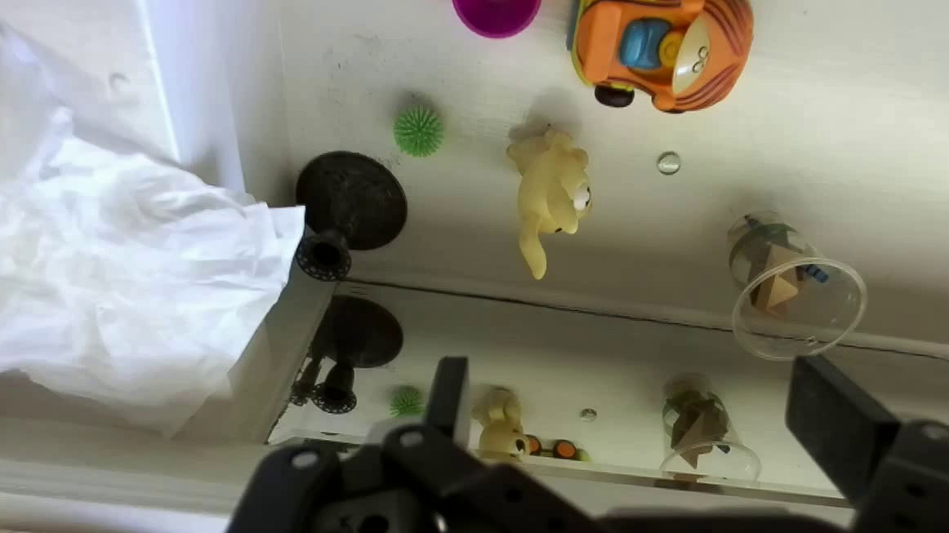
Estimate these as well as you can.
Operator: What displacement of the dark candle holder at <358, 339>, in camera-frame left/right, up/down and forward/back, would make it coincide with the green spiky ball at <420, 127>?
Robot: 9 cm to the right, 17 cm up, 15 cm back
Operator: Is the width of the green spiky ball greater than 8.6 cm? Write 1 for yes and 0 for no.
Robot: 0
